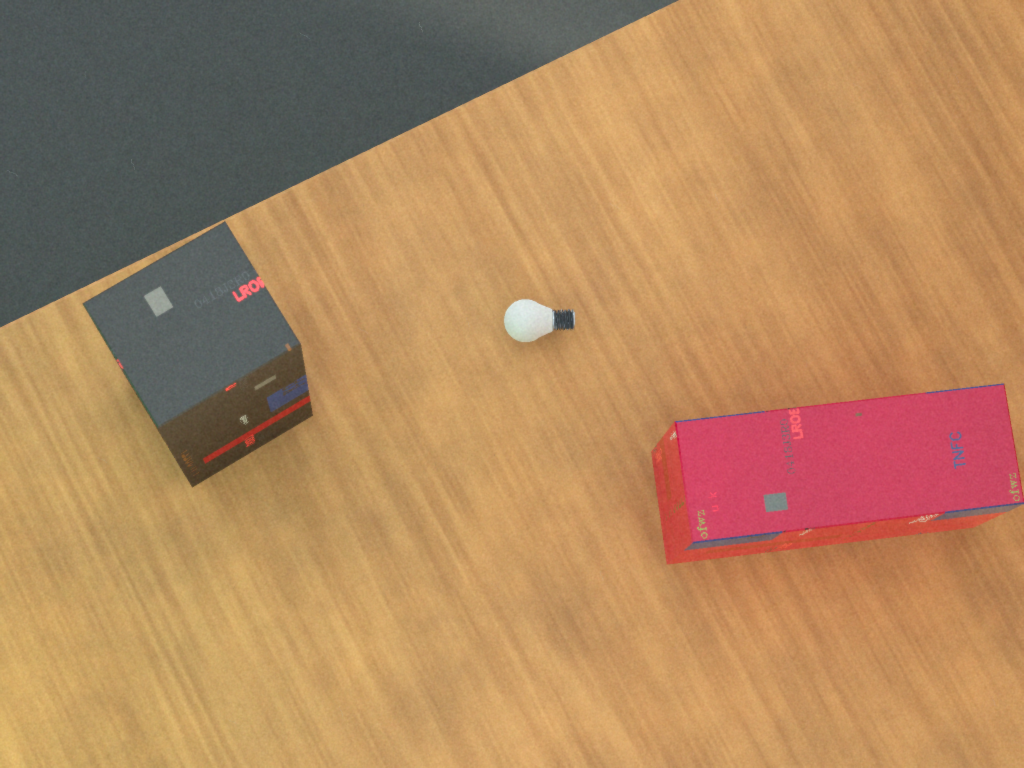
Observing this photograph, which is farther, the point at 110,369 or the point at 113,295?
the point at 110,369

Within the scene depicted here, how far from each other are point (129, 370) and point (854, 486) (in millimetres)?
355

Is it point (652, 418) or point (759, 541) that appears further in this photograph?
point (652, 418)

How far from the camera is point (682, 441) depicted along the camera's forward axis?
3.538 ft

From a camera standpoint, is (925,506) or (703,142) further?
(703,142)

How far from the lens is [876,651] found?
1.162m

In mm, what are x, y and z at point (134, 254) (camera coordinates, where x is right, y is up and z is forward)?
(-336, 115, 1970)

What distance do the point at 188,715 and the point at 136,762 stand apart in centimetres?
3.5

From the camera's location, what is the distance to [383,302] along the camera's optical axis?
118.1cm

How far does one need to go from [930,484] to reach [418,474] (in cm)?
26.7

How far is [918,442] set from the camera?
3.560ft

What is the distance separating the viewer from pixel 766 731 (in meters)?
1.151

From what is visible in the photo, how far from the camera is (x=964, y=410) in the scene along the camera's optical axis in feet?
3.575

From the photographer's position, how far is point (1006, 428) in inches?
42.88

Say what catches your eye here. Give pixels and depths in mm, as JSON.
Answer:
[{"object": "bulb", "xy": [535, 320], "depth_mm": 1162}]

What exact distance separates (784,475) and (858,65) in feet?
0.885

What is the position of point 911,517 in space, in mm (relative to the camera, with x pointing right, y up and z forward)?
(195, -65, 1080)

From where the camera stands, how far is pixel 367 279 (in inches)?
46.58
